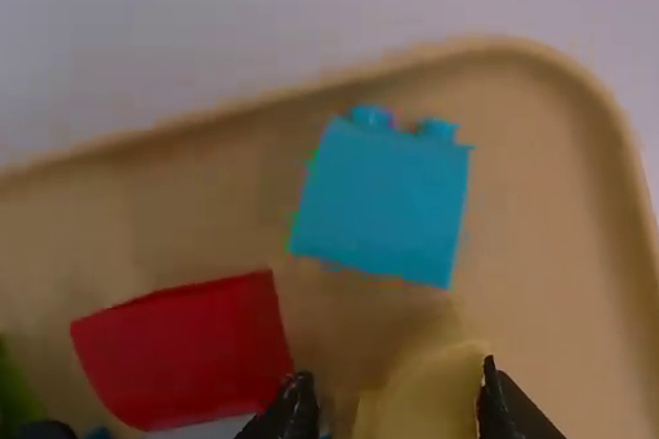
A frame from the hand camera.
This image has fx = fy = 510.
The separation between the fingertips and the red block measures 4.5 cm.
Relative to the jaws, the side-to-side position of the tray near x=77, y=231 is 8.1 cm to the left.
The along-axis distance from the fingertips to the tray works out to 4.4 cm.
